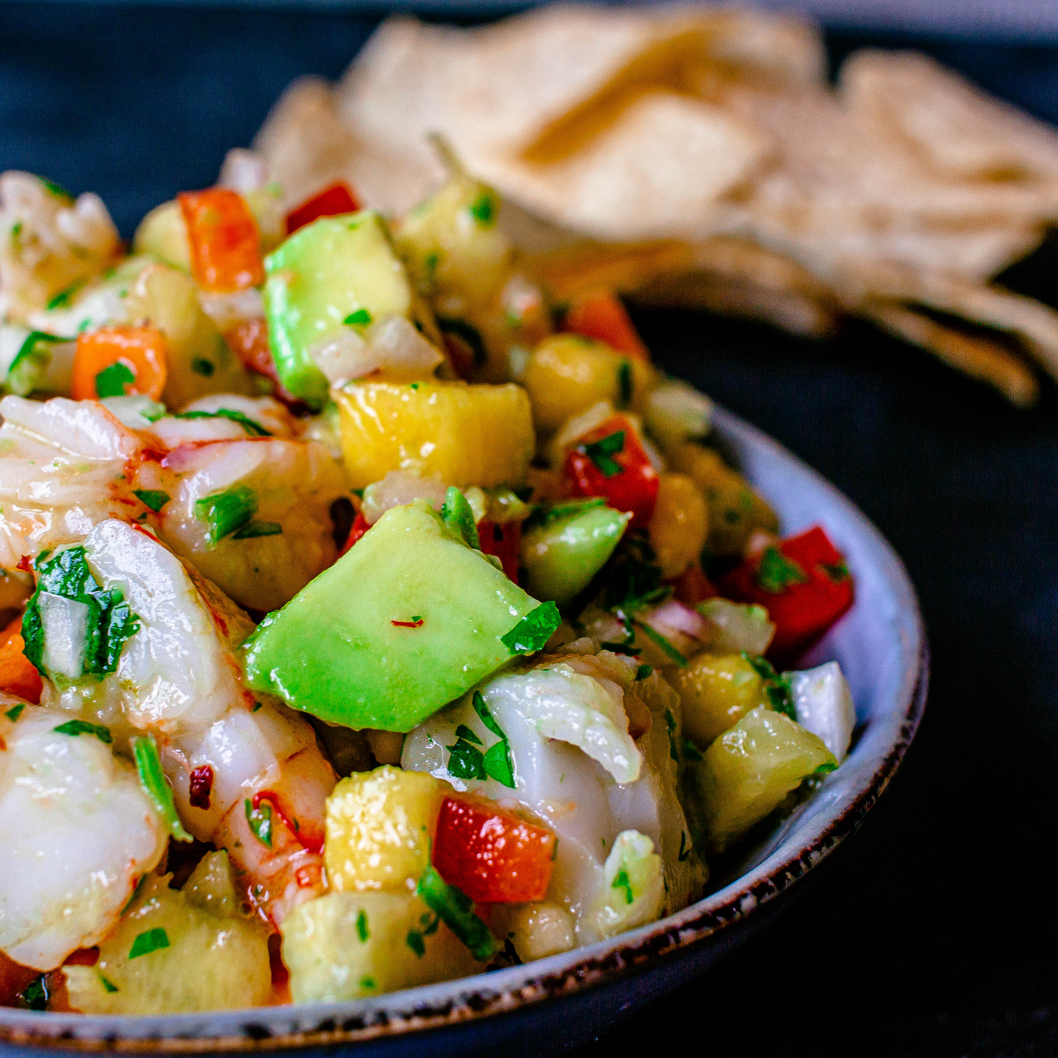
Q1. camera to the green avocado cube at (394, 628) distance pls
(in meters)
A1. Approximately 0.215 metres.

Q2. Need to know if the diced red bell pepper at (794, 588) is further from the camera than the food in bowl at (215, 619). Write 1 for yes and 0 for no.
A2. 1

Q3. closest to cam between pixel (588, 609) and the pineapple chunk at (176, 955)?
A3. The pineapple chunk at (176, 955), I think.

